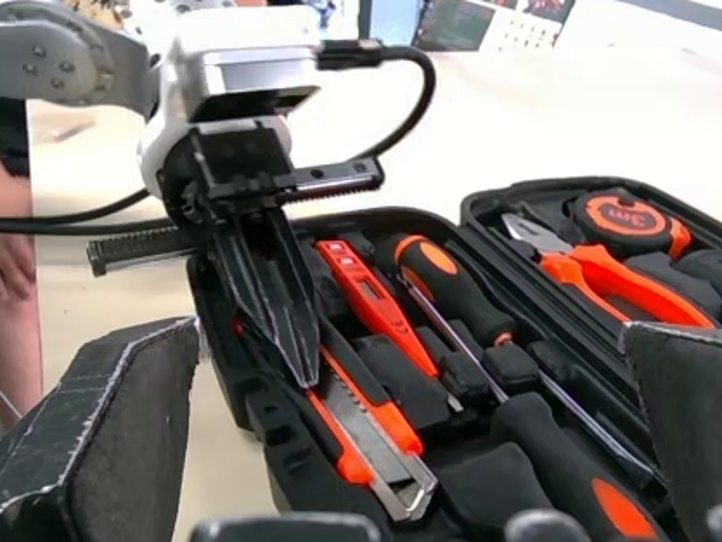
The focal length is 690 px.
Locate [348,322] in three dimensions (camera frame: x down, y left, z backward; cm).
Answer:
(2.4, 0.6, -31.0)

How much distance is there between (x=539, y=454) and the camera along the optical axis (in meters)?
0.234

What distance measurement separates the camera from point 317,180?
274mm

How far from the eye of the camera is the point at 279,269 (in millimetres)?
275

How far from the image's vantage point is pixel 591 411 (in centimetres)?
26.7

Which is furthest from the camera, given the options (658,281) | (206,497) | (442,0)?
(442,0)

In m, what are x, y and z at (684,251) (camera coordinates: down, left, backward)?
(-0.010, -0.181, -0.382)

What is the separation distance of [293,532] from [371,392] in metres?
0.204

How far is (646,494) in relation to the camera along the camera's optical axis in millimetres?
230

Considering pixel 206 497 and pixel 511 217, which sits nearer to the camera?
pixel 206 497

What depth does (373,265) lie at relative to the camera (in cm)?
35.0

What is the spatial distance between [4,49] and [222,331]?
0.498ft

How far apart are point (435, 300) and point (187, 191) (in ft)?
0.403

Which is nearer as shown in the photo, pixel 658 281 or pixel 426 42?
pixel 658 281

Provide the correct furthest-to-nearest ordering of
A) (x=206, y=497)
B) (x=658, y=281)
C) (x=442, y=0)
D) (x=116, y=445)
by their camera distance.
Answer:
(x=442, y=0) → (x=658, y=281) → (x=206, y=497) → (x=116, y=445)

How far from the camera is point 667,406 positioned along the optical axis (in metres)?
0.090

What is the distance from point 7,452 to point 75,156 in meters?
0.452

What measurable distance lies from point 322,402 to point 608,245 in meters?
0.200

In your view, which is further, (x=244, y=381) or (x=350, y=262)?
(x=350, y=262)

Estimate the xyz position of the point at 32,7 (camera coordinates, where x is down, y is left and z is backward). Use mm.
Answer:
(-107, 134, -286)

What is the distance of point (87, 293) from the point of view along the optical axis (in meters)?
0.336

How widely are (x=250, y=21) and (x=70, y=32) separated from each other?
0.109m

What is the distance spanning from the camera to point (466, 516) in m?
0.212
